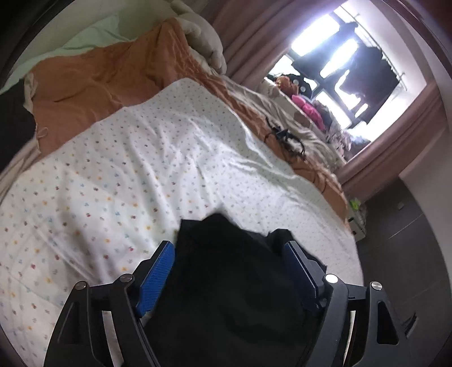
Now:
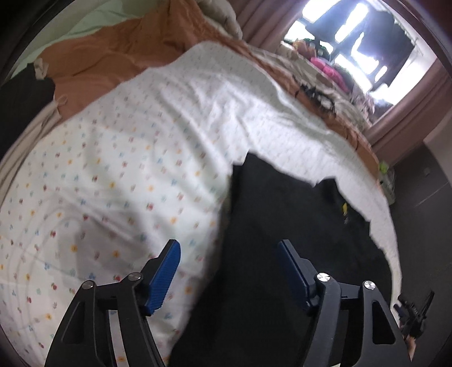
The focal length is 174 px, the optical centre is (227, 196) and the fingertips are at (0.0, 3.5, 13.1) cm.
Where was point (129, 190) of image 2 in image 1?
[90, 240]
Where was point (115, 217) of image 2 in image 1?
[79, 261]
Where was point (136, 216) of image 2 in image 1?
[94, 263]
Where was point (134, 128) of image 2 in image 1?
[99, 177]
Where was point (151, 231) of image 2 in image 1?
[106, 276]
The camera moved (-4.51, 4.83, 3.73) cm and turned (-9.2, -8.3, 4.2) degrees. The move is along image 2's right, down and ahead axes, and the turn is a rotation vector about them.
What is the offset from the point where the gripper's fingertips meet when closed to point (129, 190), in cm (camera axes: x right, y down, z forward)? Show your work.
Same point in image 1: (90, 240)
Lens distortion: too large to triangulate
Depth by eye ≈ 17.6 cm
Right of the camera ≈ -11.2 cm
Down from the camera ≈ -0.7 cm
Offset = (right, down, depth) - fingertips = (-11.2, -0.7, 17.6) - (0.0, 3.5, 13.1) = (-11.2, -4.2, 4.5) cm
Between the fingers? no
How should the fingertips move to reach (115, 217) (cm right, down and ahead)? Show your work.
Same point in image 1: (79, 261)
Lens distortion: too large to triangulate
Depth by eye ≈ 15.5 cm
Right of the camera ≈ -11.9 cm
Down from the camera ≈ 2.2 cm
Offset = (right, down, depth) - fingertips = (-11.9, 2.2, 15.5) - (0.0, 3.5, 13.1) = (-11.9, -1.3, 2.4) cm
Between the fingers? no
